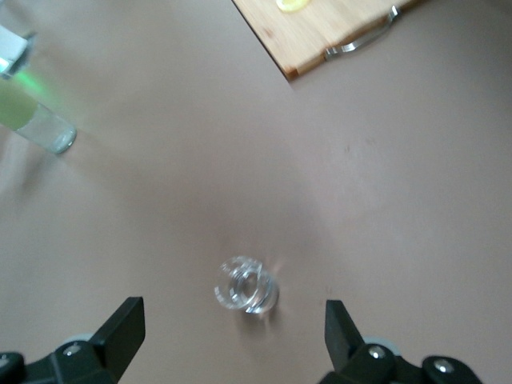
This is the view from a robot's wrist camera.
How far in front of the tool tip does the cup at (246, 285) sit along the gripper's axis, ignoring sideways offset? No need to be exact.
About 7 inches, forward only.
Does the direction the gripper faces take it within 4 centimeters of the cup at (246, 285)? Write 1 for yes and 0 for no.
0
